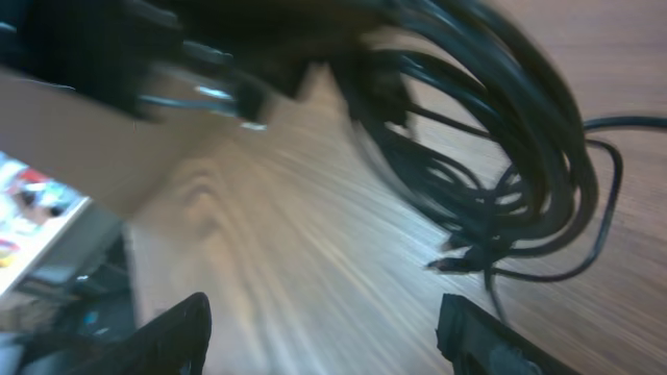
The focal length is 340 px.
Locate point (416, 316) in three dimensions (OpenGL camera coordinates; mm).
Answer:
(67, -101, -263)

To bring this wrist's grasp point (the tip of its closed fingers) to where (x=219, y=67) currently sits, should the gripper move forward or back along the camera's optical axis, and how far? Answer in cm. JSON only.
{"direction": "forward", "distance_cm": 2.0}

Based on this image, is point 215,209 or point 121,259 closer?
point 215,209

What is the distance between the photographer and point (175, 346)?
73 mm

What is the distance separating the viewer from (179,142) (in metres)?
0.75

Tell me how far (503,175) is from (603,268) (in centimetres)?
9.8

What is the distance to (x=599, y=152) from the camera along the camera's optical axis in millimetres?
250

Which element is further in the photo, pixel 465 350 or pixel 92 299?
pixel 92 299

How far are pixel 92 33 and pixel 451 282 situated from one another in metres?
0.26

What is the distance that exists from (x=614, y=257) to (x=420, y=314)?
5.20 inches

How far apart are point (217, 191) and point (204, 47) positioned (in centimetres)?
50.4

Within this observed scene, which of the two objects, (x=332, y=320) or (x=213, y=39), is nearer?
(x=213, y=39)

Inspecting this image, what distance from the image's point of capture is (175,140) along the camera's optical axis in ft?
2.44

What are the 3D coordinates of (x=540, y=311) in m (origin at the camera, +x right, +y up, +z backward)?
(0.136, -0.081, -0.217)

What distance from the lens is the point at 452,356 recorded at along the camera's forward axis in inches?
3.44

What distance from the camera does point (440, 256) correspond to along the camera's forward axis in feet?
0.91

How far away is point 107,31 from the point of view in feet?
0.30

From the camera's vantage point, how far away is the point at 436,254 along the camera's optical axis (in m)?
0.28

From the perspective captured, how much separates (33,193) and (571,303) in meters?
2.08

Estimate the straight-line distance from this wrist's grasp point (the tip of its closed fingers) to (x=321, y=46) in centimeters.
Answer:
7.5

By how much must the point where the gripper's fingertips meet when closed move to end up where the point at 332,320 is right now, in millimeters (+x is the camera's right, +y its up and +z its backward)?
(3, -86, -211)

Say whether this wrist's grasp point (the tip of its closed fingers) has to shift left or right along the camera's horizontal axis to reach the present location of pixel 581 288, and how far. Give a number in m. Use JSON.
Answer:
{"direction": "right", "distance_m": 0.159}

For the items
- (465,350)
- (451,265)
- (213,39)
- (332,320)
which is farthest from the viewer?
(332,320)

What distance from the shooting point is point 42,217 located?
62.30 inches

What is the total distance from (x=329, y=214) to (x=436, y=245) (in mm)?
135

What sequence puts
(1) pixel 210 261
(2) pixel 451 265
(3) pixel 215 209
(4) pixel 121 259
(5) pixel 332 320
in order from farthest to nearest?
1. (4) pixel 121 259
2. (3) pixel 215 209
3. (1) pixel 210 261
4. (5) pixel 332 320
5. (2) pixel 451 265

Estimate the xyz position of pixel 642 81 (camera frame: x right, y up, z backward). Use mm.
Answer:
(243, 81, -260)
